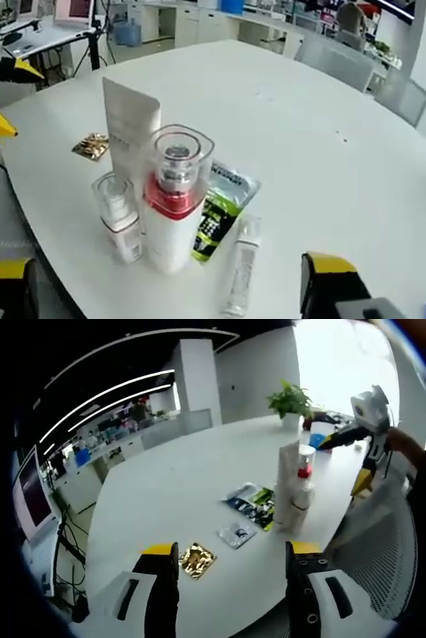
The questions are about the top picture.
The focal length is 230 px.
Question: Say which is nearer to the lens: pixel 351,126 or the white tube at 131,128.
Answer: the white tube at 131,128

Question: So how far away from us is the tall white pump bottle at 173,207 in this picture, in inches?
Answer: 5.7in

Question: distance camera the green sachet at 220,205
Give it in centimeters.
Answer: 30.4cm

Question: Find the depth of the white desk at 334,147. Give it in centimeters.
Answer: 46.8cm

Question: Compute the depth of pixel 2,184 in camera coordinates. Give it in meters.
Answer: 0.256m

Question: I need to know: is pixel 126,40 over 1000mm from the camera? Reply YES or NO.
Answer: YES

